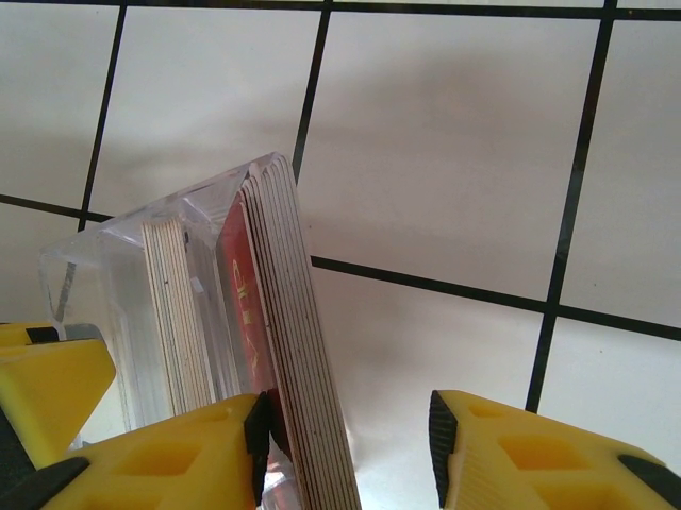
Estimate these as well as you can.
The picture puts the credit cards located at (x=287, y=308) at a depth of 8.7 cm.
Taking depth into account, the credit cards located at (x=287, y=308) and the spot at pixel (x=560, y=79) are 12.4 cm apart.
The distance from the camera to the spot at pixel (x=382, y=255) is 15.5 cm.
